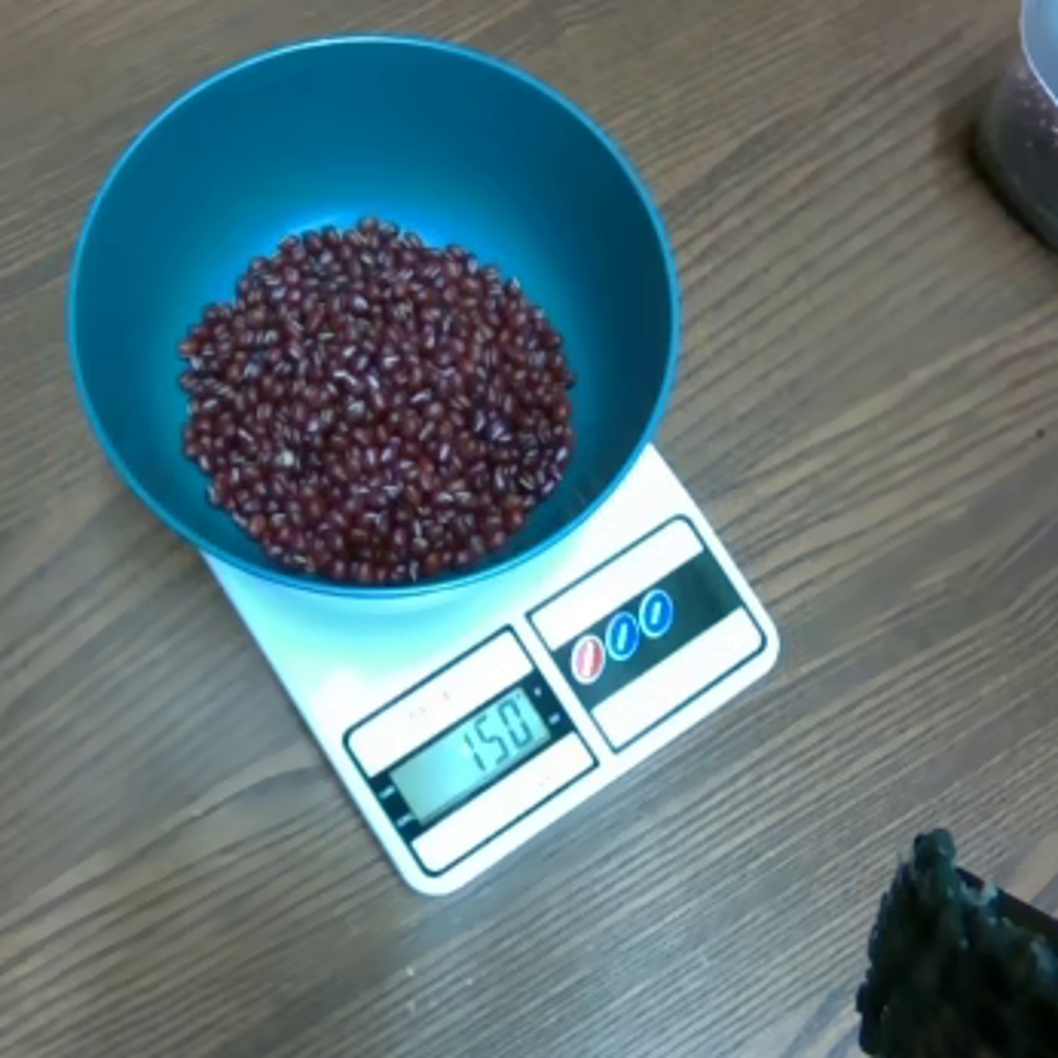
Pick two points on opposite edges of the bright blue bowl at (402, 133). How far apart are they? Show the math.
Actual size ≈ 16.7 cm
Edge pixels: (71, 316), (677, 316)
Size in the image = 677 - 71 = 606 px
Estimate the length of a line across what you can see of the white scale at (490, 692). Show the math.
Actual size ≈ 15.2 cm
Edge pixels: (316, 736), (690, 498)
Size in the image = √((690 - 316)² + (736 - 498)²) = 443 px
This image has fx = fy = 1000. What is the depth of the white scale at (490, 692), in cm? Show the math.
Depth = focal length · actual size / size in the image = 1000 · 15.2 / 443 = 34.3 cm
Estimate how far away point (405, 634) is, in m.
0.328
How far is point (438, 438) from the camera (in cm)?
30.9
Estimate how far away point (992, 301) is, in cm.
39.8
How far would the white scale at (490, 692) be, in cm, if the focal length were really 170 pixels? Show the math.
Depth = focal length · actual size / size in the image = 170 · 15.2 / 443 = 5.8 cm
